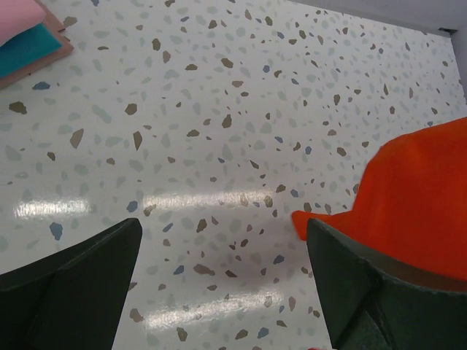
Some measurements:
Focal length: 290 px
(1) How far must the jaws travel forward to reach the level of the cloth at x=20, y=14? In m, please.
Solution: Roughly 0.216m.
(2) What's the lateral misalignment of the cloth at x=20, y=14 relative to the jaws? In m, please.
Solution: 0.199m left.
